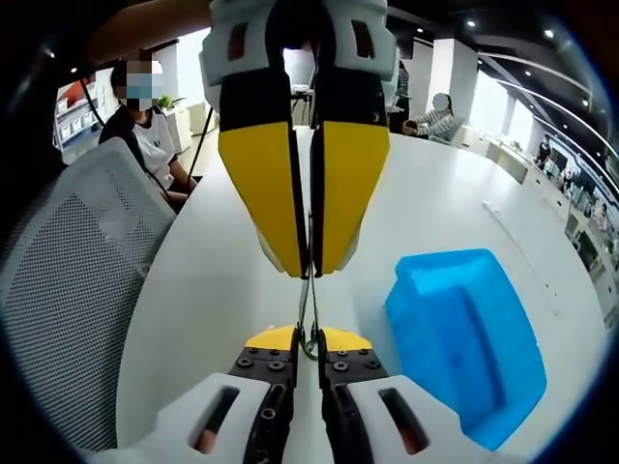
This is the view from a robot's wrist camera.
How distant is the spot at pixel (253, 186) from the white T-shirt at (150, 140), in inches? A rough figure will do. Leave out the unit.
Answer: 34
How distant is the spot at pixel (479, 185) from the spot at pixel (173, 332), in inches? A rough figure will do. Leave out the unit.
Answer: 26
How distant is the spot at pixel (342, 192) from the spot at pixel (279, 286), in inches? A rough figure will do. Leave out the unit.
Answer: 6
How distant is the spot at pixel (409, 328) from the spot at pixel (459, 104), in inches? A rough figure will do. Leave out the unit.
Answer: 179
